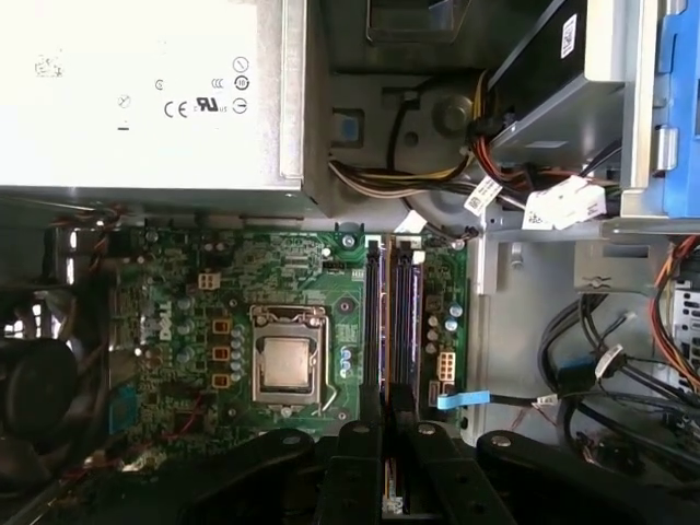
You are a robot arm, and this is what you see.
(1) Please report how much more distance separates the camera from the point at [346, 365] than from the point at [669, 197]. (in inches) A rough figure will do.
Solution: 6
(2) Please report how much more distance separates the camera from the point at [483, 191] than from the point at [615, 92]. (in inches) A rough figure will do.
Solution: 4
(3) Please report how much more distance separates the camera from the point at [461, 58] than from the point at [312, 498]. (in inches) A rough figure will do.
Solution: 6
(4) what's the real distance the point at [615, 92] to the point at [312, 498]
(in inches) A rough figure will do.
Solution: 6
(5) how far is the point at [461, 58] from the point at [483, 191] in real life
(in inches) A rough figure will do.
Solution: 3
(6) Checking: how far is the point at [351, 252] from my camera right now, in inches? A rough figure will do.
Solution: 11
